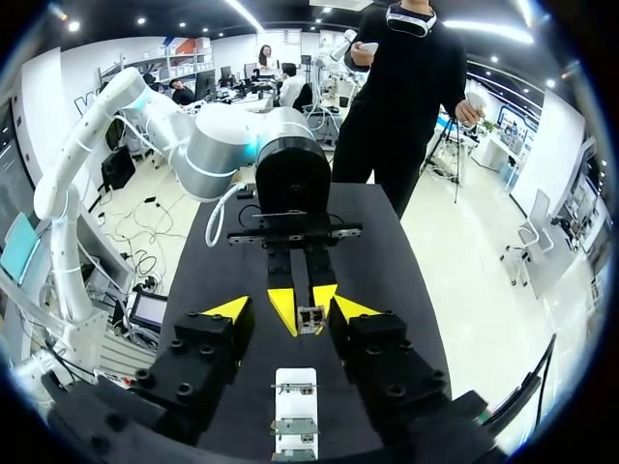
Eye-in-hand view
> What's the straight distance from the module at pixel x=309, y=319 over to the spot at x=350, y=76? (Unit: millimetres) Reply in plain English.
~2669 mm
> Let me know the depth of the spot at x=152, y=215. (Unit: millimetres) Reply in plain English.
Depth: 1723 mm.
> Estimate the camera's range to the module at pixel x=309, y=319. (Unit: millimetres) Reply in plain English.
About 102 mm.
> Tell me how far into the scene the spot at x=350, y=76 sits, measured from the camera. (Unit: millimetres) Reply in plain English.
The depth is 1923 mm.
